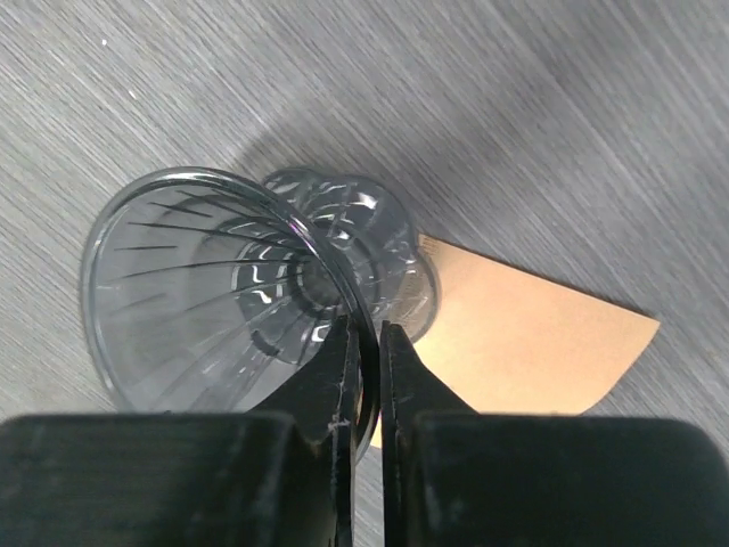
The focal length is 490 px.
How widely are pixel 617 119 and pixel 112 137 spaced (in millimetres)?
216

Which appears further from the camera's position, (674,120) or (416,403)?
(674,120)

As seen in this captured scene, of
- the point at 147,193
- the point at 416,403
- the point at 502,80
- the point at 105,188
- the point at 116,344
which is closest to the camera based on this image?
the point at 416,403

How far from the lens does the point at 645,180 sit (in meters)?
0.21

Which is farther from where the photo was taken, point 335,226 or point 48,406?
point 48,406

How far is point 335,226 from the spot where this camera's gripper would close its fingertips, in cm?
7.7

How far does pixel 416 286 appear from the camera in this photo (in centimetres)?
22.8

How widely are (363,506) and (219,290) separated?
0.11 m

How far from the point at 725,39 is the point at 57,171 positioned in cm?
28.6

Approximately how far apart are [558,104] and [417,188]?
2.66 inches

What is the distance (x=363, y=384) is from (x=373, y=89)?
0.15 metres

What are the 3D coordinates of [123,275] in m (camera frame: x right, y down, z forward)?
(-0.082, 0.001, 0.170)

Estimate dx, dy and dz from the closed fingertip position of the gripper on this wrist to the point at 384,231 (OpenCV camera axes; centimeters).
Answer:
(0.7, -3.6, 6.8)

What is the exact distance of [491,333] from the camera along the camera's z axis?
0.23 m

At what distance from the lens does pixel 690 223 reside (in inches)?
8.41

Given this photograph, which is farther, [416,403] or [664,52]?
[664,52]

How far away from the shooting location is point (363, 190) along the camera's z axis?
21.6 cm

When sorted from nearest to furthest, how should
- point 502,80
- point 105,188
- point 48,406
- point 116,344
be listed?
point 116,344, point 502,80, point 105,188, point 48,406

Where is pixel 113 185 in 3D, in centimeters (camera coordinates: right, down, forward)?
(-11.3, -4.0, 22.5)

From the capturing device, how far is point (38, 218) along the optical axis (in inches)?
9.14

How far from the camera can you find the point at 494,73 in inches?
7.80

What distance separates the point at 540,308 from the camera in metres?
0.23

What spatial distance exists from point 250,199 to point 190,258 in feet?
0.12

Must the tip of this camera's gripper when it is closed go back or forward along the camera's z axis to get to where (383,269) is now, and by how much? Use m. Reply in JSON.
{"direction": "forward", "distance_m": 0.071}

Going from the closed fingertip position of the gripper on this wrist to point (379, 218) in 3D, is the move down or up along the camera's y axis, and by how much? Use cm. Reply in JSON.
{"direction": "up", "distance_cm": 4.2}

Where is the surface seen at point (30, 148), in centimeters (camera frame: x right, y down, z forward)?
(-14.8, -5.5, 22.1)

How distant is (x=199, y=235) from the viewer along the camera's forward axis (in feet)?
0.57
